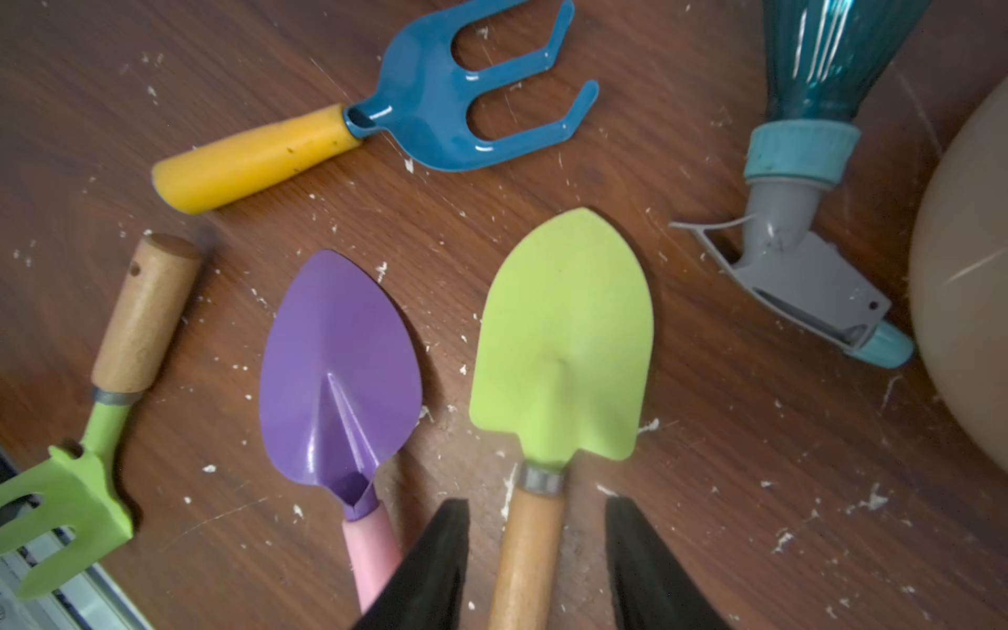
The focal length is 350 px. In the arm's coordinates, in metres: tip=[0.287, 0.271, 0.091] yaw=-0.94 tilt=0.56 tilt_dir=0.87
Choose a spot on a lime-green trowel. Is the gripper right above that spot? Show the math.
Lime-green trowel: at (562, 338)
Where the gripper would land: (550, 449)
Offset right in the picture ≈ 0.006 m
Offset up in the picture ≈ 0.047 m
Picture right, in the arm's axes = (cos(yaw), sin(yaw)) = (cos(-0.94), sin(-0.94)) = (0.590, -0.808)
Picture up, in the arm's axes = (-sin(yaw), cos(yaw)) = (0.808, 0.590)
Move = offset right × picture right + offset up × picture up = 0.006 × (0.590, -0.808) + 0.047 × (0.808, 0.590) = (0.042, 0.023) m
Goal = tip + move = (0.287, 0.271) + (0.042, 0.023) = (0.329, 0.294) m
Length of the move = √(0.042² + 0.023²) = 0.048 m
Lined up (within 0.02 m)? 0.048 ≥ 0.02, so no
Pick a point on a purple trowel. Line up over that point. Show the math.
Purple trowel: at (338, 370)
Where the gripper would land: (550, 449)
Offset right in the picture ≈ -0.103 m
Offset up in the picture ≈ 0.032 m
Picture right, in the arm's axes = (cos(yaw), sin(yaw)) = (cos(-0.94), sin(-0.94)) = (0.590, -0.808)
Picture up, in the arm's axes = (-sin(yaw), cos(yaw)) = (0.808, 0.590)
Move = offset right × picture right + offset up × picture up = -0.103 × (0.590, -0.808) + 0.032 × (0.808, 0.590) = (-0.035, 0.102) m
Goal = tip + move = (0.287, 0.271) + (-0.035, 0.102) = (0.252, 0.373) m
Length of the move = √((-0.035)² + 0.102²) = 0.108 m
Lined up already (within 0.02 m)? 0.108 ≥ 0.02, so no
